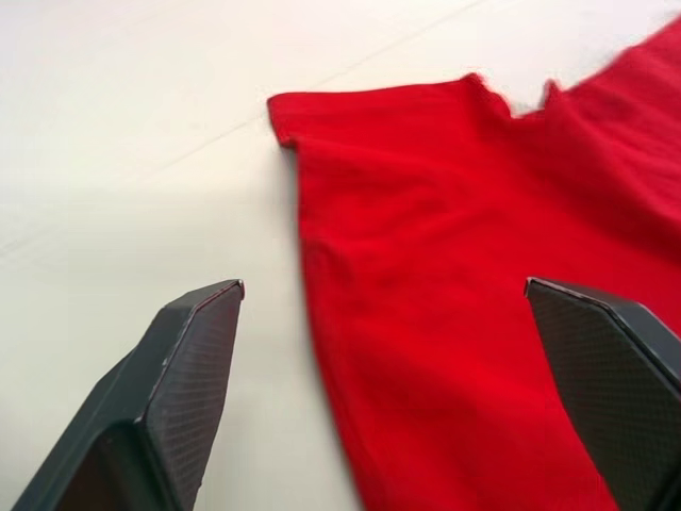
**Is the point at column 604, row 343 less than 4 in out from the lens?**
yes

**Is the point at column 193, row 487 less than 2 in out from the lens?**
no

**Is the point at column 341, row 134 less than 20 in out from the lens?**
yes

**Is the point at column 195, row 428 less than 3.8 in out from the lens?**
yes

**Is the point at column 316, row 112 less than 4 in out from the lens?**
no

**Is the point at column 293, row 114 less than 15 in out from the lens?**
yes

